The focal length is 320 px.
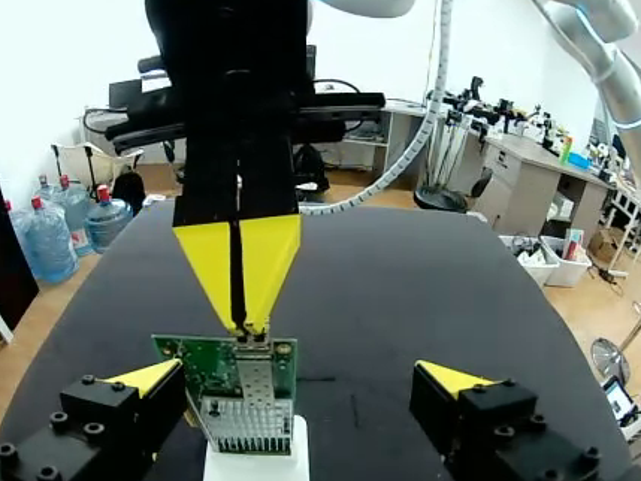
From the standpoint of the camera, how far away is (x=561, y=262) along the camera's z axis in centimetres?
156.8

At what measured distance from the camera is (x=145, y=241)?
0.439 meters

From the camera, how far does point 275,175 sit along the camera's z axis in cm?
12.8

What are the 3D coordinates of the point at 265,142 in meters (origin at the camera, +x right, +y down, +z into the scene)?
(-0.025, -0.045, 0.136)

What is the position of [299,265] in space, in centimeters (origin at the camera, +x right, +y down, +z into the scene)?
(-2.8, 3.3, 42.5)

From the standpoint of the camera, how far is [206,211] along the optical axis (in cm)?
11.9

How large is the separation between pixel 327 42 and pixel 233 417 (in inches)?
111.16

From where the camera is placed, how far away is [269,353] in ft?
0.422

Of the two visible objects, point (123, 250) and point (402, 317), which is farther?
point (123, 250)

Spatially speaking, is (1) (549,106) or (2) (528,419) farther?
(1) (549,106)

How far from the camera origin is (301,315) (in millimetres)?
347

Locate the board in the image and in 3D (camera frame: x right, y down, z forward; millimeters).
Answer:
(239,383), at (-38, 68, 136)

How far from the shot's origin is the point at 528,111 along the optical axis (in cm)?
240.1

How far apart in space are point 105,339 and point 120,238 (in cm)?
21.9

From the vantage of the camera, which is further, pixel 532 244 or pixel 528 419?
pixel 532 244

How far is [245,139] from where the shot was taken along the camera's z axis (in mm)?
137

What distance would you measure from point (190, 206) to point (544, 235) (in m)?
2.399

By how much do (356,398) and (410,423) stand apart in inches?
2.22
